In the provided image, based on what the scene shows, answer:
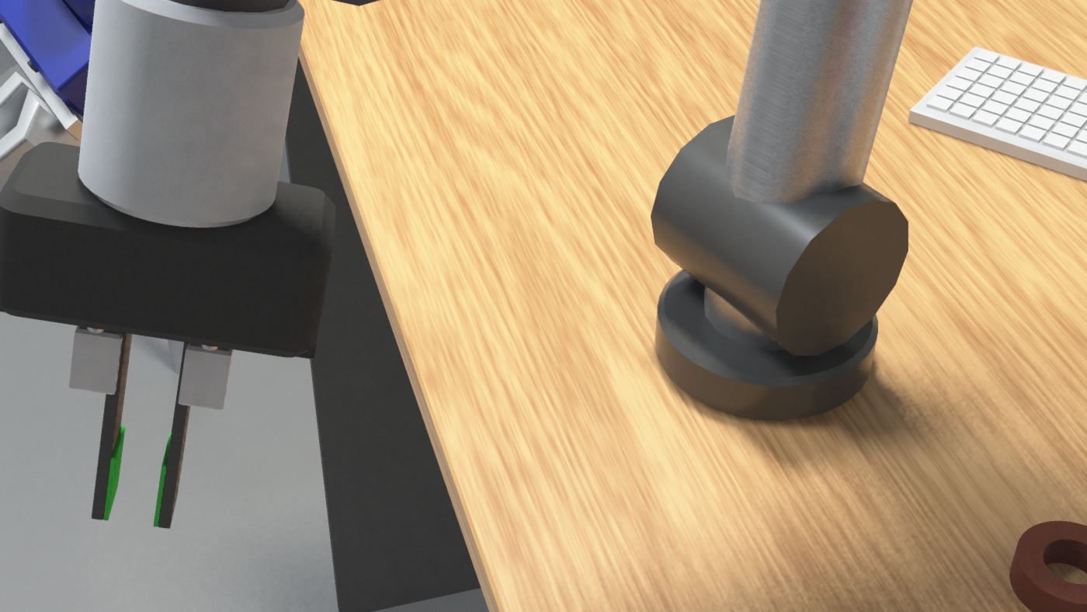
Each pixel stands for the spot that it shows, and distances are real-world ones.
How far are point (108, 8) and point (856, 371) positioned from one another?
60.2 cm

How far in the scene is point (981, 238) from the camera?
106.8cm

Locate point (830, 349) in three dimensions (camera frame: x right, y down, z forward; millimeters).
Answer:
(175, 27, 913)

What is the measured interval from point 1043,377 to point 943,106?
1.011 ft

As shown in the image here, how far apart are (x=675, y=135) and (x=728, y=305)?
298 millimetres

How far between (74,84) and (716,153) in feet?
1.474

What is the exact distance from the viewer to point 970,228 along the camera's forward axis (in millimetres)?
1078

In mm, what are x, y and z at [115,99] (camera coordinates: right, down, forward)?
(-120, -58, 418)

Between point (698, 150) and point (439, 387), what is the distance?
21.7 cm

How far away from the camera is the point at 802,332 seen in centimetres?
87.5

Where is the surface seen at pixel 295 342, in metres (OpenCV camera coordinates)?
(-0.075, 0.011, 0.454)

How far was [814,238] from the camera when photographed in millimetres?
832

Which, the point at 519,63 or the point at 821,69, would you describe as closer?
the point at 821,69

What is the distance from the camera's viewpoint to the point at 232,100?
0.418 metres

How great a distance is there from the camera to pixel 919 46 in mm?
1294

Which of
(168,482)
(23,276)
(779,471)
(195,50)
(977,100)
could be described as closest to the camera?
(195,50)

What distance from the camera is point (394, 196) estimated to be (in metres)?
1.103

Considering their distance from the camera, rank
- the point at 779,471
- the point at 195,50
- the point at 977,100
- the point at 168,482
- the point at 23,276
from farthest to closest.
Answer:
the point at 977,100
the point at 779,471
the point at 168,482
the point at 23,276
the point at 195,50

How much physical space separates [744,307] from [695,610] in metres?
0.184

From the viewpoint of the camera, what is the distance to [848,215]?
2.755 ft

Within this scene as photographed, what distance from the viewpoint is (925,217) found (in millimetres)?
1088

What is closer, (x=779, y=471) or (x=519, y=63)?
(x=779, y=471)
